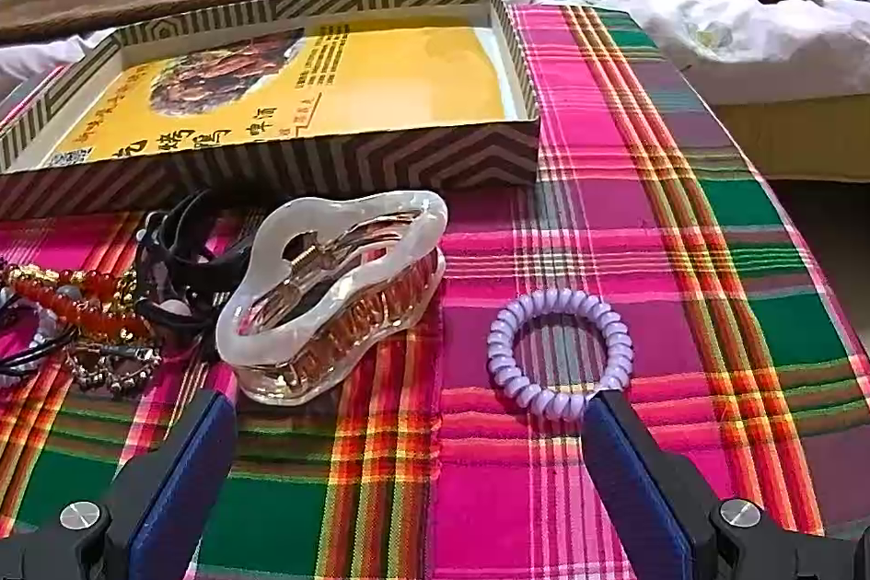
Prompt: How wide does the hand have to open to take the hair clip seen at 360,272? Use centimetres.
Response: Best guess: 5.6 centimetres.

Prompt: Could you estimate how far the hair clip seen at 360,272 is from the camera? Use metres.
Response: Looks like 0.180 metres.

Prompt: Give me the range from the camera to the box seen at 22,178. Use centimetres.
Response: 26.0 centimetres or so.

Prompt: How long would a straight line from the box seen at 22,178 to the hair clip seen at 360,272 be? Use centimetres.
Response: My estimate is 21.8 centimetres.

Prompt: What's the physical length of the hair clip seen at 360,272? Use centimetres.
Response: Maybe 9.1 centimetres.

